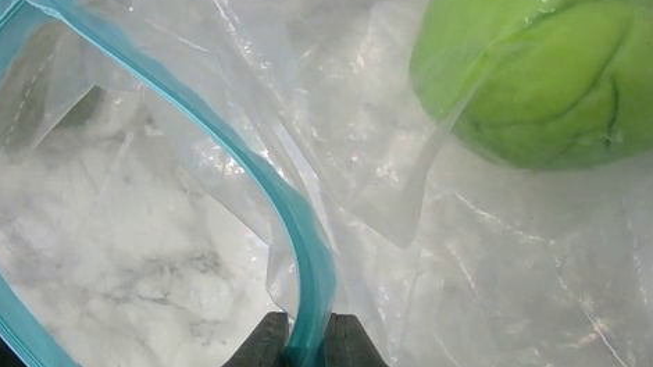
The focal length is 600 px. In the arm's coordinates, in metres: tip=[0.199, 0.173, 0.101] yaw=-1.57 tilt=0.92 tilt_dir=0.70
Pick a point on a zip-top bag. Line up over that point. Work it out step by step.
Zip-top bag: at (523, 289)
Where the gripper would land: (478, 258)
Error right in the picture ≈ 0.017 m
Error up in the picture ≈ -0.009 m
Picture right, in the arm's axes = (cos(yaw), sin(yaw)) = (cos(-1.57), sin(-1.57)) = (0.001, -1.000)
Picture up, in the arm's axes = (-sin(yaw), cos(yaw)) = (1.000, 0.001)
Move = error right · picture right + error up · picture up = 0.017 · (0.001, -1.000) + (-0.009) · (1.000, 0.001) = (-0.009, -0.017) m
Target = tip + move = (0.199, 0.173) + (-0.009, -0.017) = (0.190, 0.156) m
Distance to move = √((-0.009)² + (-0.017)²) = 0.019 m
Lined up before the move (within 0.02 m)? 0.019 < 0.02, so yes
